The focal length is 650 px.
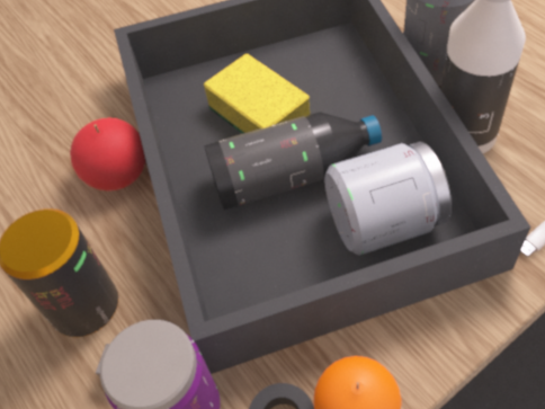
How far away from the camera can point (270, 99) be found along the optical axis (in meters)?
0.703

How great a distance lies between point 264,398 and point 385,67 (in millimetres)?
406

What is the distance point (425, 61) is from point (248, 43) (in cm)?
22.1

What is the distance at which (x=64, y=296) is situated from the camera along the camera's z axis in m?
0.549

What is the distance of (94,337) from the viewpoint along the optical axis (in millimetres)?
612

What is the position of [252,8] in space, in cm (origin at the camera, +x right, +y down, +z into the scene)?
(-2.3, -23.1, 76.2)

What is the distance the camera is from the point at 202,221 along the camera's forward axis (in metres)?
0.671

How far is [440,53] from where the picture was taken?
703 mm

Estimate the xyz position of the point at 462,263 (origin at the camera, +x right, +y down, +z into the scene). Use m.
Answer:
(0.166, 0.051, 0.561)

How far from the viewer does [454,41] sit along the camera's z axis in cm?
59.1

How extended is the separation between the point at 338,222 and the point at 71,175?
306mm

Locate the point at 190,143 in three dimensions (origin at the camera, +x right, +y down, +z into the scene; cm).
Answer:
(-9.1, -6.8, 73.2)

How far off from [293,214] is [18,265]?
0.266m

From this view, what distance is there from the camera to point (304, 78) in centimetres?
77.4

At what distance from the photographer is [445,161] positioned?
65.8cm

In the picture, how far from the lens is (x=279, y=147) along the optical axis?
0.631m
